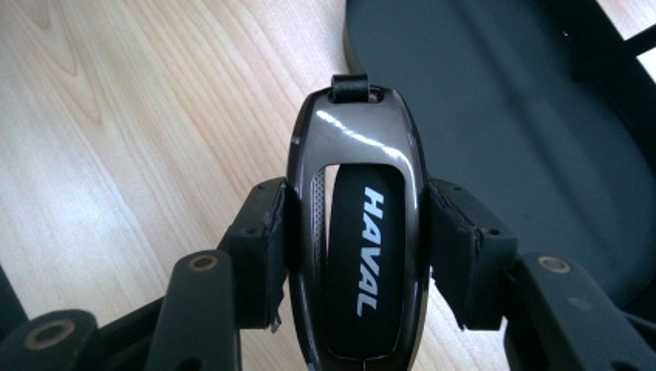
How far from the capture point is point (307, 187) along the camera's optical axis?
8.1cm

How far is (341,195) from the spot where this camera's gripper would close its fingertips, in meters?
0.030

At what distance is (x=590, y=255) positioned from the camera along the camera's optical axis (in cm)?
23.0

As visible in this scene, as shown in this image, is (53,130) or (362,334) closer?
(362,334)

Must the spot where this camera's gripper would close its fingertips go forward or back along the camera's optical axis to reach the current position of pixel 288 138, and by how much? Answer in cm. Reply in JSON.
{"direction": "forward", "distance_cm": 11.9}

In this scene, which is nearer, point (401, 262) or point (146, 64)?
point (401, 262)

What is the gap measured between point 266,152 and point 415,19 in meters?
0.144

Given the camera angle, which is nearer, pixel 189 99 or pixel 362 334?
pixel 362 334

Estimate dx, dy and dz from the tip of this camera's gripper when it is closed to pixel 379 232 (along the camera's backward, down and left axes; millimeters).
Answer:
(29, 5, -4)

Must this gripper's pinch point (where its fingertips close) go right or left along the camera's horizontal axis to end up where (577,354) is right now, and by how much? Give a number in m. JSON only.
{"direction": "right", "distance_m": 0.025}

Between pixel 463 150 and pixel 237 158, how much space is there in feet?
0.513

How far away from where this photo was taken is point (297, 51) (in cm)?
23.7

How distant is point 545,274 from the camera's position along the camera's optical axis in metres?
0.061

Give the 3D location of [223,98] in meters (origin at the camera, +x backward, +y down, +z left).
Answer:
(-0.233, -0.060, 0.072)

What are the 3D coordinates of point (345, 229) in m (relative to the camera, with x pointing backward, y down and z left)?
(-0.084, 0.011, -0.005)

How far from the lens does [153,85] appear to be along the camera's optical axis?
0.762 ft

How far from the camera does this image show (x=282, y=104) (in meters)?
0.234

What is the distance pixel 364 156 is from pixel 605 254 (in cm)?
24.3

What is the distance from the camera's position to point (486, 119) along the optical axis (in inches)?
9.32

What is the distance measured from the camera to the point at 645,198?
234mm

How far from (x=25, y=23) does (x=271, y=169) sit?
0.658 feet

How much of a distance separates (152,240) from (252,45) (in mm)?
151

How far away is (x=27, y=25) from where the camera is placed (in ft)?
0.768

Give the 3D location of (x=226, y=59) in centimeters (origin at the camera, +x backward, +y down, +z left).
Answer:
(-23.6, -8.8, 7.1)

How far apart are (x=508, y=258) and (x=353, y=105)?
0.047 metres
